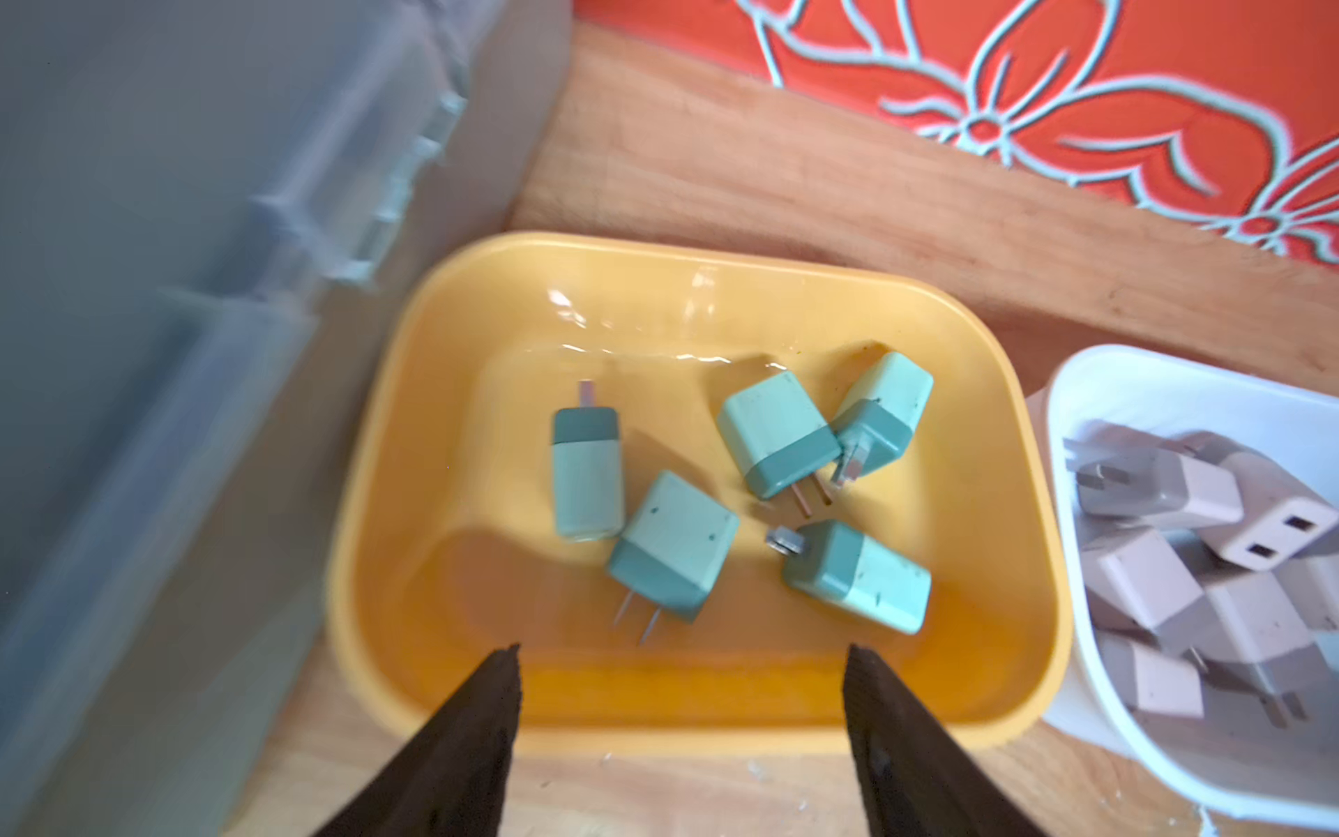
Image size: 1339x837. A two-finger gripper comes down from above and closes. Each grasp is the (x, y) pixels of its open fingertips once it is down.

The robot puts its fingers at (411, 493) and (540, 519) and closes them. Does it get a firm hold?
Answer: No

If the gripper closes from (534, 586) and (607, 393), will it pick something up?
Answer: Yes

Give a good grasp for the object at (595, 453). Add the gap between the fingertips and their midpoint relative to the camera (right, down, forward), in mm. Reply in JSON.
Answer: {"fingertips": [[531, 490], [644, 482]], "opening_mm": 49, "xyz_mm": [-39, 34, 207]}

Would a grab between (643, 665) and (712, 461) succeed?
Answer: No

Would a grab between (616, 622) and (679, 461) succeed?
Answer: Yes

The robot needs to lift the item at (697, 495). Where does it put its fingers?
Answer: [[624, 622], [704, 479]]

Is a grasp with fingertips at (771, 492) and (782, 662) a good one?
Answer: No

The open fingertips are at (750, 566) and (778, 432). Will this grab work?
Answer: No

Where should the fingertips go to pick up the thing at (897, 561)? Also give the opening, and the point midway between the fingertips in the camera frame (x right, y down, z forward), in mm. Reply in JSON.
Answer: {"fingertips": [[805, 658], [844, 501]], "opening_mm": 68, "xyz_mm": [67, 71, 209]}

